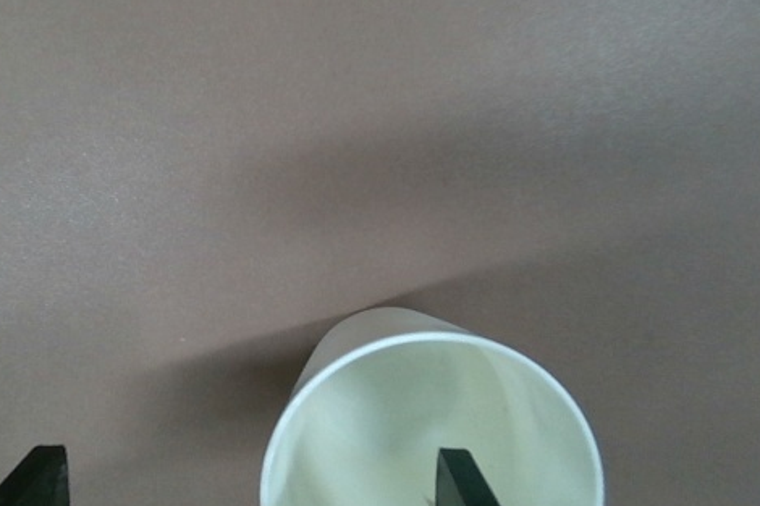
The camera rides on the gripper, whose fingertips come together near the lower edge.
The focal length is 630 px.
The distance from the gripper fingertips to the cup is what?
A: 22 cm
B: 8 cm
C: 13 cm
B
